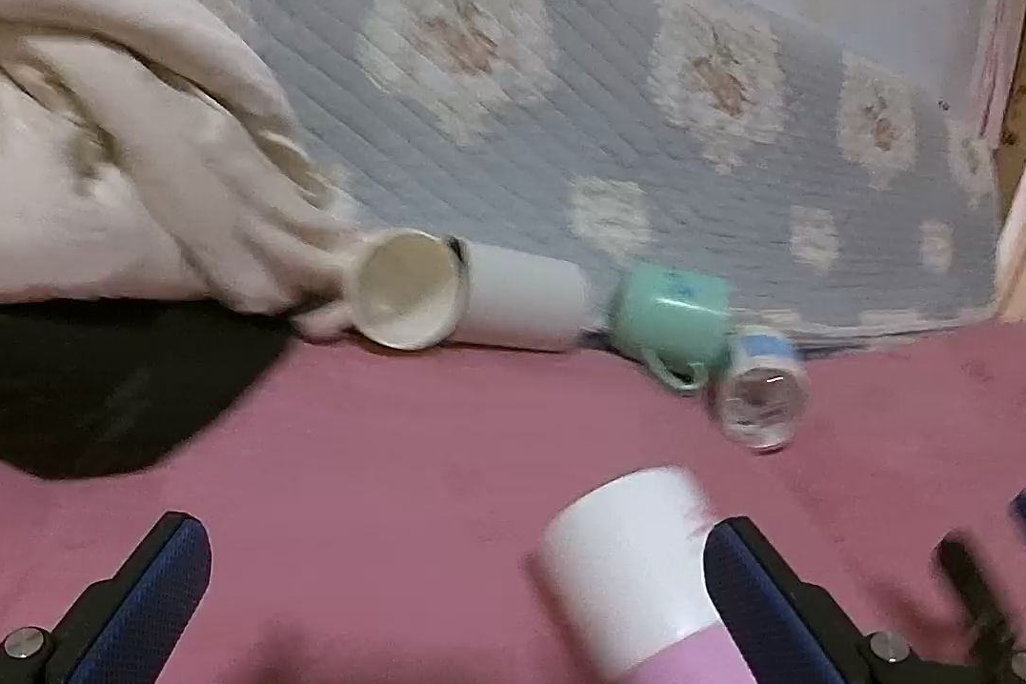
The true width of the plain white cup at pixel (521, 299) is 3 inches.
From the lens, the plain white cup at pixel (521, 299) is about 17 inches away.
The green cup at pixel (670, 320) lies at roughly 18 inches from the camera.
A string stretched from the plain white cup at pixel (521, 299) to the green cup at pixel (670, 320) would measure 5 inches.
